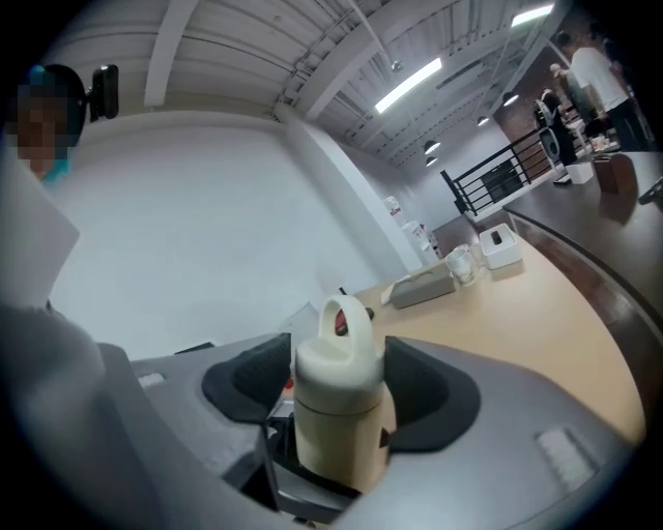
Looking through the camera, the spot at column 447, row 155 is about 3.96 m away.
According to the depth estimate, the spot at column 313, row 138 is 1.31 m from the camera.
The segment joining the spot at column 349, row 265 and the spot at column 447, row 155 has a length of 5.68 m.
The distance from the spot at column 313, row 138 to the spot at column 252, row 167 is 0.73 m.
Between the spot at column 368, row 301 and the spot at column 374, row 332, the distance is 0.31 m.
